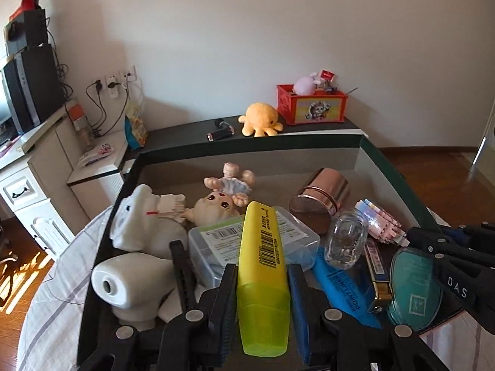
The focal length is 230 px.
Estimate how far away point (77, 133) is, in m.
0.871
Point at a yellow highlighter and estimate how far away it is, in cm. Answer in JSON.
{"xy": [264, 265], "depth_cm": 10.9}
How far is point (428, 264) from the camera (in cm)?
15.3
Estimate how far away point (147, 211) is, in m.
0.163
